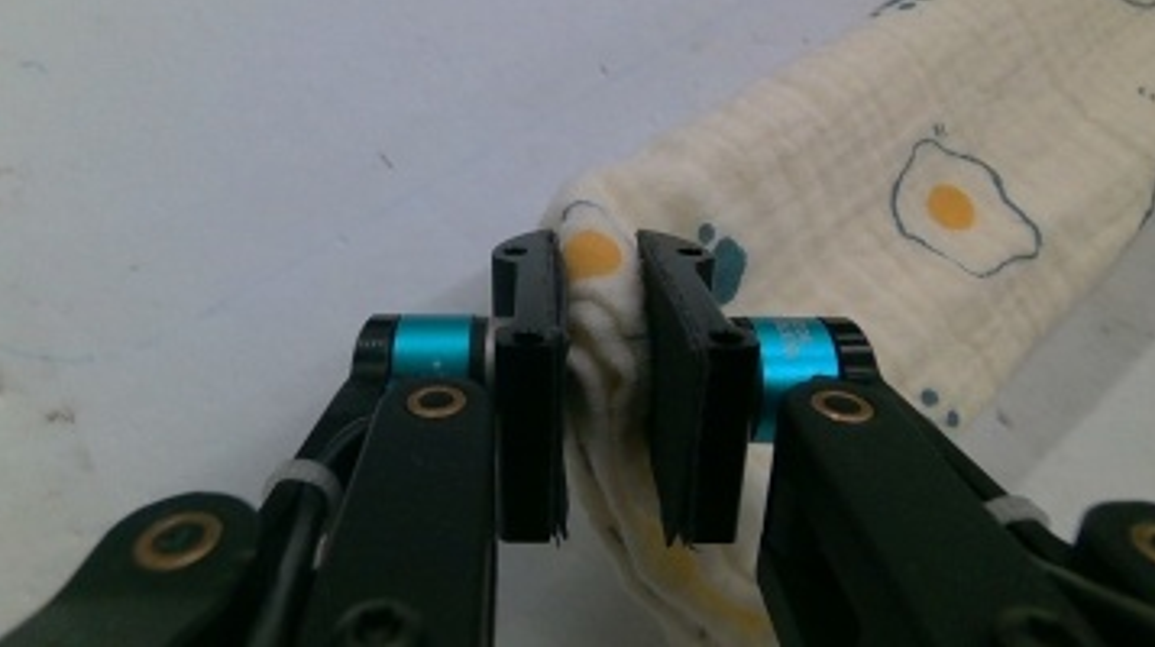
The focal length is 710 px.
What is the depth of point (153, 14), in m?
0.192
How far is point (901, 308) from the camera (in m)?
0.116
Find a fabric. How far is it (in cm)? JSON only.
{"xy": [923, 182], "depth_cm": 13.8}
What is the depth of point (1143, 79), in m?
0.167
